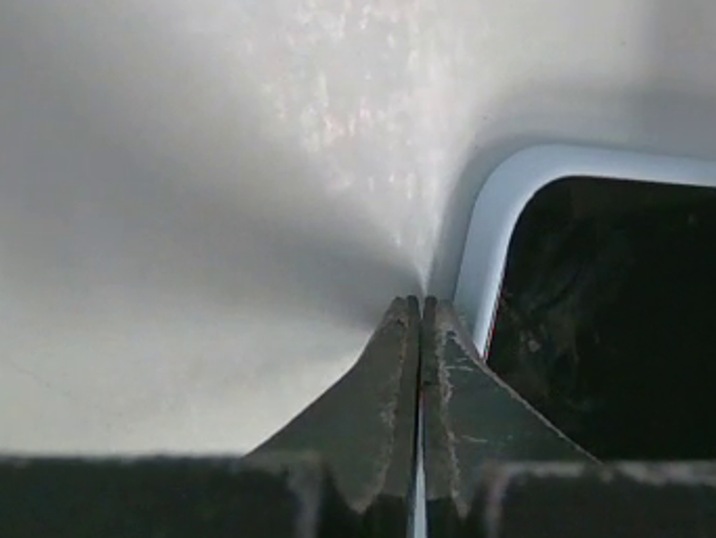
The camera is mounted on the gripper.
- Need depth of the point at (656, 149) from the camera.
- ~15.3 centimetres.
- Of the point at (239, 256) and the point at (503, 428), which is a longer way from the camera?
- The point at (239, 256).
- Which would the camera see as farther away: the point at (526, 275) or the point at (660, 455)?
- The point at (660, 455).
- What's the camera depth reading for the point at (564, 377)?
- ~15.7 centimetres.
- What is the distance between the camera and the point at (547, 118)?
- ~14.2 centimetres.
